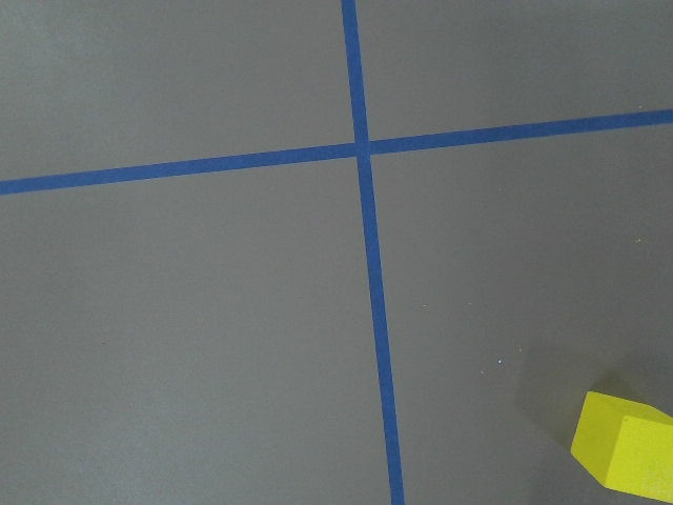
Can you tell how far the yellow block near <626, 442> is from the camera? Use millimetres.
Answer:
313 mm
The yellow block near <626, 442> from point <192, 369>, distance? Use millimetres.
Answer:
301 mm
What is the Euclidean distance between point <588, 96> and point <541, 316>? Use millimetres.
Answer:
161 mm
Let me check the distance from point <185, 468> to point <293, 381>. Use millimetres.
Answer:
108 mm
